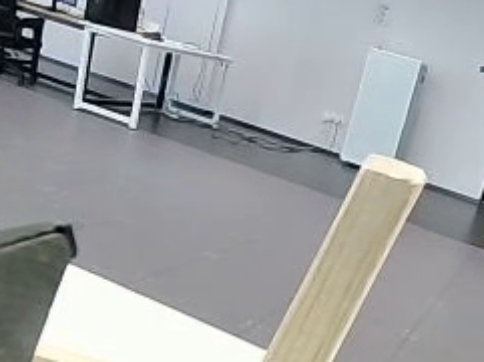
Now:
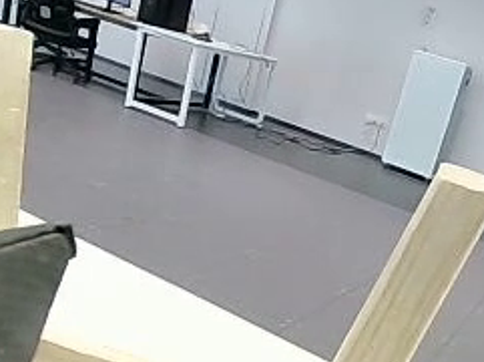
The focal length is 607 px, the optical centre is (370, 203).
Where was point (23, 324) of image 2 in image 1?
on the gripper
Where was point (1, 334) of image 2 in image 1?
on the gripper
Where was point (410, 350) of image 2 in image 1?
[340, 334]
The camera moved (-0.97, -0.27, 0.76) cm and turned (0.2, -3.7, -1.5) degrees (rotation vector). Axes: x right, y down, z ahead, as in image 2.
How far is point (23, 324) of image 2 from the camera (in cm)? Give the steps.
Match in image 1: it moves with the camera, so can't triangulate
Depth by eye ≈ 8.0 cm
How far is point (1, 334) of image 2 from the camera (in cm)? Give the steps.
Match in image 1: it moves with the camera, so can't triangulate
Depth by eye ≈ 7.5 cm
